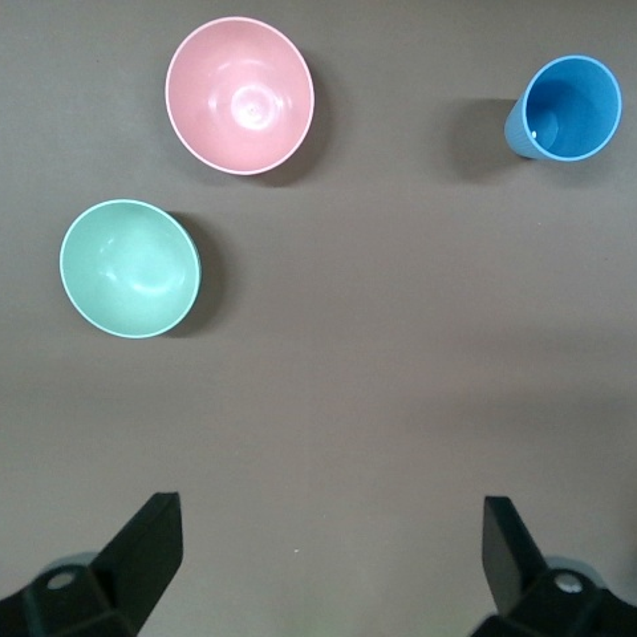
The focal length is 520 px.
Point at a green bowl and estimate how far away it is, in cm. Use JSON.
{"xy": [130, 262], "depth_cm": 53.7}
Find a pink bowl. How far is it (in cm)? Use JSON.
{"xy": [239, 92], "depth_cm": 50.5}
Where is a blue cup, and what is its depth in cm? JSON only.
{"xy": [567, 116], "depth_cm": 50.1}
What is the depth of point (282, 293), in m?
0.557
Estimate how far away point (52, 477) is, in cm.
59.8
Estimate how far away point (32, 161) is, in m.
0.524
